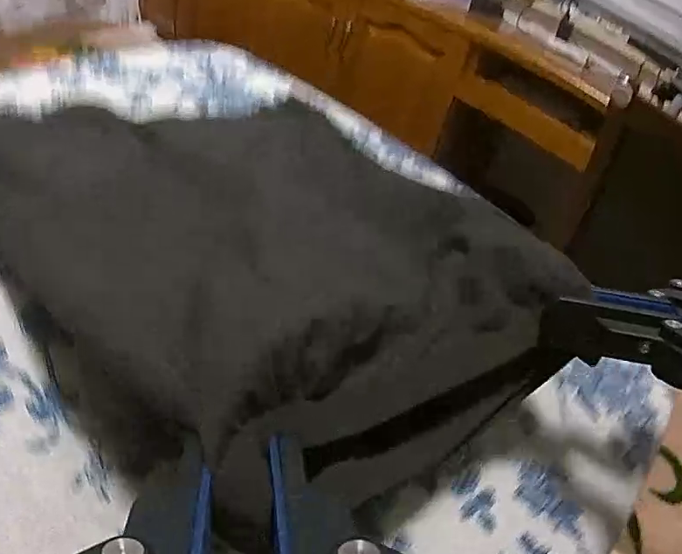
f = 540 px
**Question:** How far from the camera would you say the point at (118,107) is in meters?
**Answer:** 0.33

**Question:** What's the camera's distance to the point at (171,21) in meters?
**Answer:** 1.92

**Question:** Let me know the depth of the point at (505,143). Report lengths in meters.
**Answer:** 1.40

**Question:** depth from camera for the point at (502,392)
Report lengths in meters.
**Answer:** 0.18

**Question:** How far away from the viewer does the point at (396,78) sit in meters?
**Answer:** 1.39

